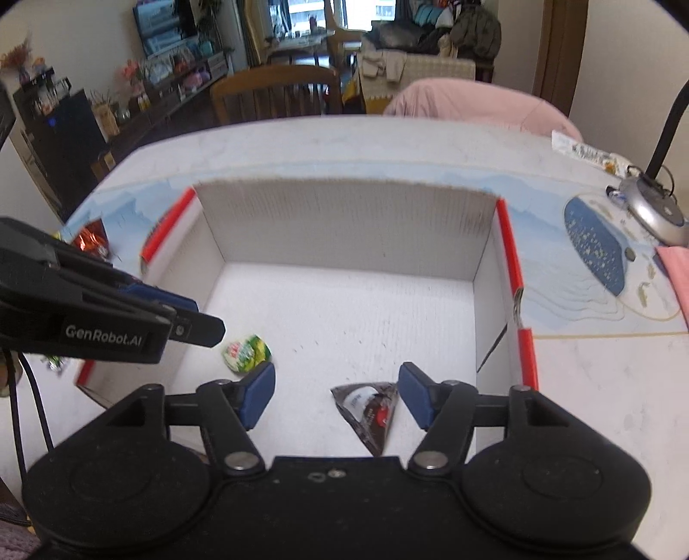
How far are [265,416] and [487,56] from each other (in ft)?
6.936

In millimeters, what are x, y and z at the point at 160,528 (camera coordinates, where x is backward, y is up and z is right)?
(-34, -36, -28)

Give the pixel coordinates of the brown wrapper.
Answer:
(368,409)

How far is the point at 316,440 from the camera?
0.763 feet

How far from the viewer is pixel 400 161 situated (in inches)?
17.96

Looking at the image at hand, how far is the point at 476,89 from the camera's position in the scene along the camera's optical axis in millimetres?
599

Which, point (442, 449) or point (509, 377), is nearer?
point (442, 449)

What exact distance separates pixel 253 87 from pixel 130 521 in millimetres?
1129

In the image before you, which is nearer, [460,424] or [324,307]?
[460,424]

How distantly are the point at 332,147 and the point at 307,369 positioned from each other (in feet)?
1.261

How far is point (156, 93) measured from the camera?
235.5cm

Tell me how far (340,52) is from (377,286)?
435.3 centimetres

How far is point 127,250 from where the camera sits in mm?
400

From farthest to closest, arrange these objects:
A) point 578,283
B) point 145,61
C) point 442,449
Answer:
point 145,61, point 578,283, point 442,449

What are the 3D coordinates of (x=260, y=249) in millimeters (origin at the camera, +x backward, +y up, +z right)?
(-330, 47, -83)

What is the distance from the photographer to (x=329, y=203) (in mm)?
271

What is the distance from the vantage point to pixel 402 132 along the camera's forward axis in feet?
1.691

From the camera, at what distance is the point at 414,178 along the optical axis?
16.81 inches
